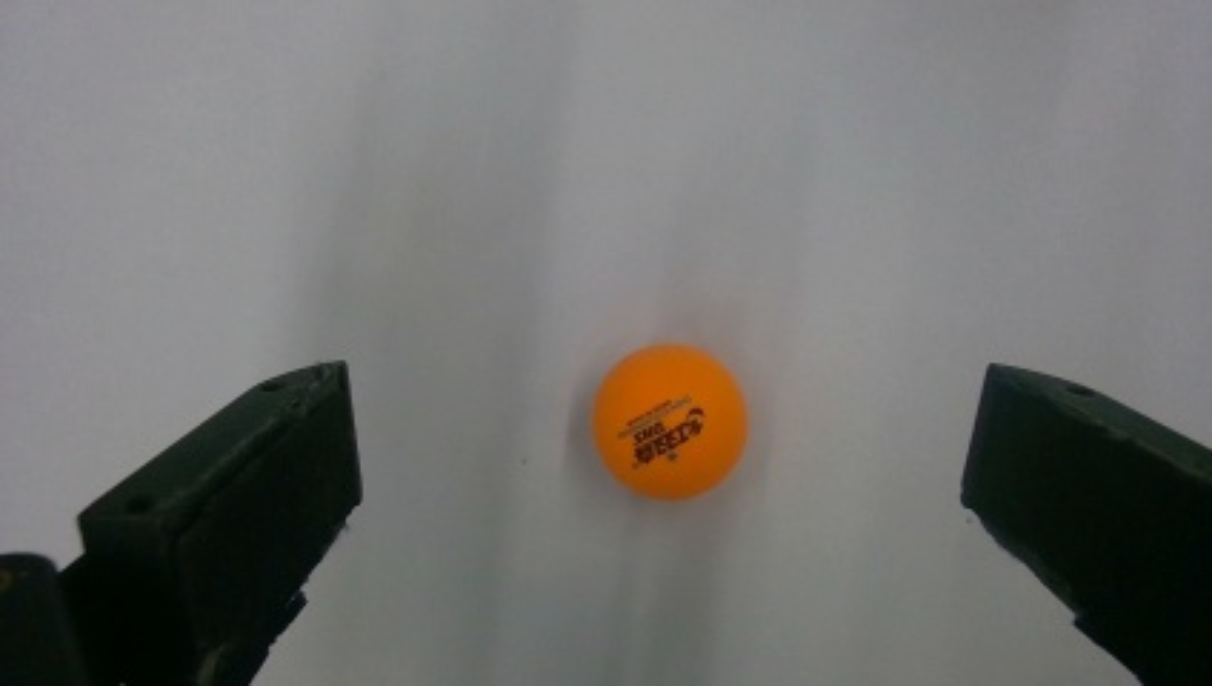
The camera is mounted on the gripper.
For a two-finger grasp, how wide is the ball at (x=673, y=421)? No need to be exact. approximately 38 millimetres
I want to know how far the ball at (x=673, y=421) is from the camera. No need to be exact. approximately 144 millimetres
